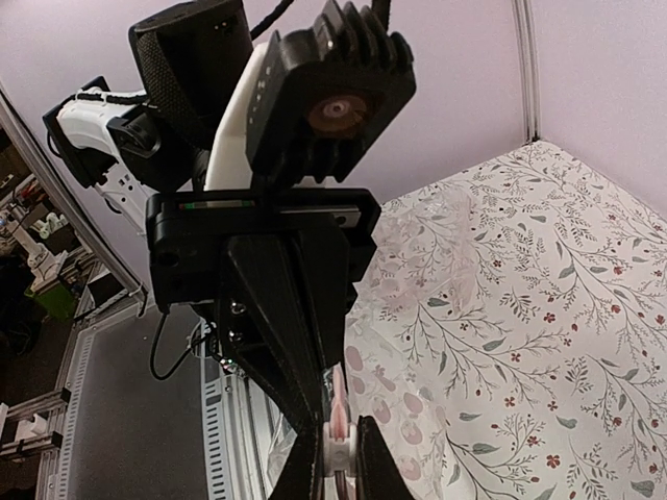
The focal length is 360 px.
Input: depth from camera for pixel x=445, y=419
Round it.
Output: ~0.38 meters
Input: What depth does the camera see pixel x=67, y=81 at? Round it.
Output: ~0.45 meters
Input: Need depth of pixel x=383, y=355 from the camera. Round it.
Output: ~0.47 meters
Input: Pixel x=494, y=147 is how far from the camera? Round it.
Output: ~0.78 meters
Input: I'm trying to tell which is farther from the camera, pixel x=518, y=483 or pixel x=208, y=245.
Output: pixel x=518, y=483
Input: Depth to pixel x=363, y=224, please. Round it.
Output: ~0.16 meters
